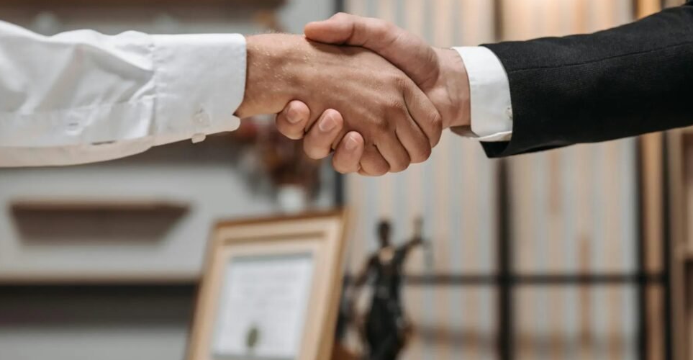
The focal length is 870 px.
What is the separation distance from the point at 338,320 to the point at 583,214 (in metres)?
1.00

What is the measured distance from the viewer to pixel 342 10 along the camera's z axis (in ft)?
10.9

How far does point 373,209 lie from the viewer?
328 centimetres

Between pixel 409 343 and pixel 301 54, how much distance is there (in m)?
1.74

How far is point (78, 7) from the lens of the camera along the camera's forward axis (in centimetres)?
338

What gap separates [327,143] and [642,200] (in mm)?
1950

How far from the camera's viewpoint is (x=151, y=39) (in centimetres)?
148

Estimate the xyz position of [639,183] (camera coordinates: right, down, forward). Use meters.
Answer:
(1.10, 0.01, 3.26)

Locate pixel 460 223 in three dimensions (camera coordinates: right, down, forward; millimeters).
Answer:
(430, 164, 3266)

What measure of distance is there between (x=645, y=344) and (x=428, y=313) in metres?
0.81

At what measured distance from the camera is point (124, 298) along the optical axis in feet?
10.9

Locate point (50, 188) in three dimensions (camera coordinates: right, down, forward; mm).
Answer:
(-1137, 32, 3340)

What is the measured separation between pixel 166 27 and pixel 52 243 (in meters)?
0.93

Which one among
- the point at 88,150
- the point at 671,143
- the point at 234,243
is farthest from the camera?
the point at 671,143

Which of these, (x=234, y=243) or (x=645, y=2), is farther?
(x=645, y=2)

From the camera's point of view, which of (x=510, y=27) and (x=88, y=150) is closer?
(x=88, y=150)

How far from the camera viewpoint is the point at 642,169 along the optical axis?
10.7ft

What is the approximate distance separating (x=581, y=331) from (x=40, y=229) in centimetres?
208

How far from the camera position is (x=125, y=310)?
3.31 meters

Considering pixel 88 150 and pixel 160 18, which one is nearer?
pixel 88 150

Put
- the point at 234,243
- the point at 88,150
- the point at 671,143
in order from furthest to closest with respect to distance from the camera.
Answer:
the point at 671,143 → the point at 234,243 → the point at 88,150

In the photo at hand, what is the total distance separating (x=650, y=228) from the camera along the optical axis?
3244 millimetres

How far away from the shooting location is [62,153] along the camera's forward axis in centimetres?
143
